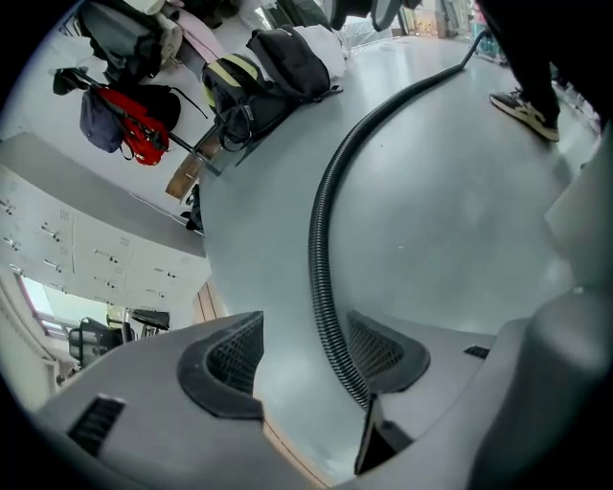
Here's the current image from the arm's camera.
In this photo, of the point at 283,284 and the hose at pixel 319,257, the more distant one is the point at 283,284.
